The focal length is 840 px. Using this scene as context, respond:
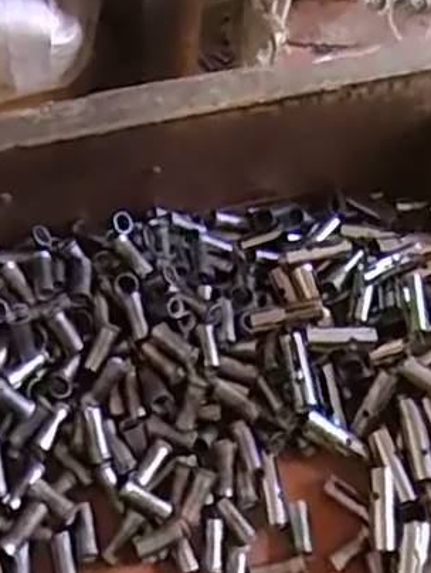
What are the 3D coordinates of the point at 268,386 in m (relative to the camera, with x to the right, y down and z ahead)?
(0.026, 0.050, 0.424)

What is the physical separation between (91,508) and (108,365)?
68mm

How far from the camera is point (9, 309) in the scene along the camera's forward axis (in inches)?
15.89

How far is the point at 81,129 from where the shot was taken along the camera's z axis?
402mm

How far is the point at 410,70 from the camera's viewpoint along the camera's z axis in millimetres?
441

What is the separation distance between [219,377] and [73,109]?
0.151 meters

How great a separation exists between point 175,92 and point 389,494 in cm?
22.0

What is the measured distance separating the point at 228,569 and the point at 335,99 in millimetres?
239

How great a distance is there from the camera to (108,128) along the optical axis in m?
0.411

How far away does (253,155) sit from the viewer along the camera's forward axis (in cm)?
48.4

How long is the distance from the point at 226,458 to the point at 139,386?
5.5cm

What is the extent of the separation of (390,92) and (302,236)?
9.1 cm

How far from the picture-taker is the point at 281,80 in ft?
1.400

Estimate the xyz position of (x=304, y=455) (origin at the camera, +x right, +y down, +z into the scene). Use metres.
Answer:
(0.044, 0.085, 0.428)

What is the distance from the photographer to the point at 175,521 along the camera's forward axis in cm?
39.4

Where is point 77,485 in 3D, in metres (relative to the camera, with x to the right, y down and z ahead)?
(-0.067, 0.096, 0.410)

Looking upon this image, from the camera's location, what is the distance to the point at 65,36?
100.1cm

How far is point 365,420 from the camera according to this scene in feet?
1.424
